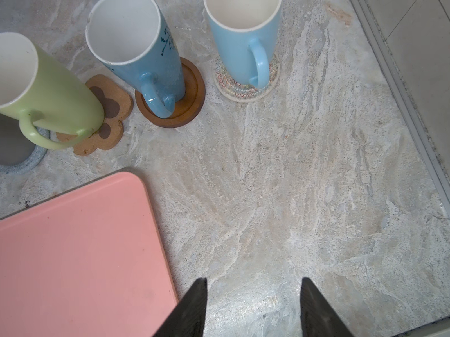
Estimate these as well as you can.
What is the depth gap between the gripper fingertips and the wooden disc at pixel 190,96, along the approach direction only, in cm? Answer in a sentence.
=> The approach-axis offset between the TCP and the wooden disc at pixel 190,96 is 25.9cm.
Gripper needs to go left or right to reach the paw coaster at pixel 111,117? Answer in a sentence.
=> The lateral correction needed for the paw coaster at pixel 111,117 is to the left.
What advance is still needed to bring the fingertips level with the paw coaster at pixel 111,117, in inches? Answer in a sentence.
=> In the gripper's forward direction, the gap from the tips to the paw coaster at pixel 111,117 measures 9.9in.
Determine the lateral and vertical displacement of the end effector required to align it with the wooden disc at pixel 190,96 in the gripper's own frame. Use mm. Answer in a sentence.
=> To center the wooden disc at pixel 190,96 on the tool axis, the gripper moves 88mm left and 66mm up.
